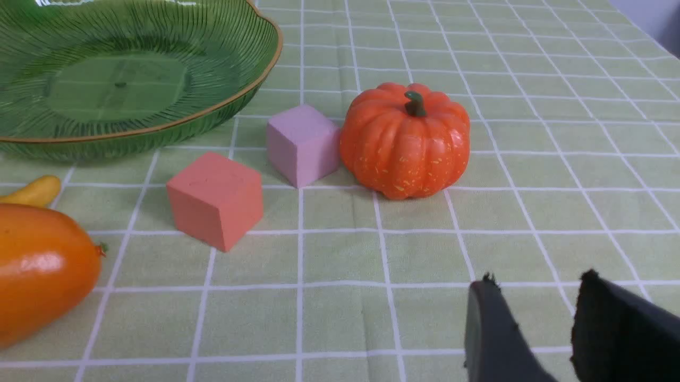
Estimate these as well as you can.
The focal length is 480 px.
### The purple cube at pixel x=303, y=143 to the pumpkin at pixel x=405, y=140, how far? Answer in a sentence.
The purple cube at pixel x=303, y=143 and the pumpkin are 6.1 centimetres apart.

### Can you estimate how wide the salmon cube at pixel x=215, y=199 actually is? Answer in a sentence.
Measured across, the salmon cube at pixel x=215, y=199 comes to 5.4 centimetres.

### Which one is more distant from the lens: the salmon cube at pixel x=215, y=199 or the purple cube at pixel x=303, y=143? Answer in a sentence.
Of the salmon cube at pixel x=215, y=199 and the purple cube at pixel x=303, y=143, the more remote from the camera is the purple cube.

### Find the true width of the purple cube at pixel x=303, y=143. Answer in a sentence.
A grasp on the purple cube at pixel x=303, y=143 requires a jaw opening of about 5.2 centimetres.

